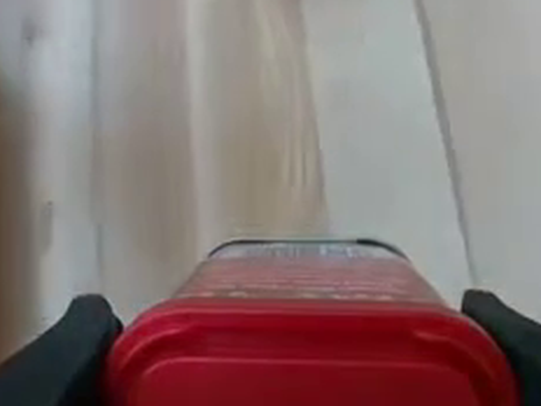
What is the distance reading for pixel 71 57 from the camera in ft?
0.901

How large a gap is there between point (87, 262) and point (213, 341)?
0.177 metres

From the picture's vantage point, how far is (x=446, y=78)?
285 millimetres

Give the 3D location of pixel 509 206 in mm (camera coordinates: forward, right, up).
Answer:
(266, 81, -1)

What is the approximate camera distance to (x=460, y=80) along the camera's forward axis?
0.934 ft

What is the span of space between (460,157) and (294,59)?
0.228 ft

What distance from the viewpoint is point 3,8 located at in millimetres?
281

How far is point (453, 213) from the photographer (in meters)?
0.263

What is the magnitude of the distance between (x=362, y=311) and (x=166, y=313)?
0.020 m

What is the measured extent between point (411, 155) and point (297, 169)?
0.041m

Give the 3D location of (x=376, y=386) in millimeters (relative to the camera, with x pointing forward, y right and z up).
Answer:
(78, 11, -19)

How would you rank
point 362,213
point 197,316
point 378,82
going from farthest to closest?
1. point 378,82
2. point 362,213
3. point 197,316

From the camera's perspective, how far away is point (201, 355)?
0.077m

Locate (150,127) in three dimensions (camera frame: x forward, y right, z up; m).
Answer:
(0.266, -0.043, 0.027)

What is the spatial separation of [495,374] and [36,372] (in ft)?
0.156

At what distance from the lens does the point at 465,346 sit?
79mm

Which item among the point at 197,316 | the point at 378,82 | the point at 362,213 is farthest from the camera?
the point at 378,82

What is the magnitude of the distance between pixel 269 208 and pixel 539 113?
0.350 feet

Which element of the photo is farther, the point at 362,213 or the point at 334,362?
the point at 362,213

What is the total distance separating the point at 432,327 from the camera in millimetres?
78

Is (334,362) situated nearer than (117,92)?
Yes

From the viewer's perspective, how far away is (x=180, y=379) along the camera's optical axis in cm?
7.7

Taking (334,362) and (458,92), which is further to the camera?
(458,92)
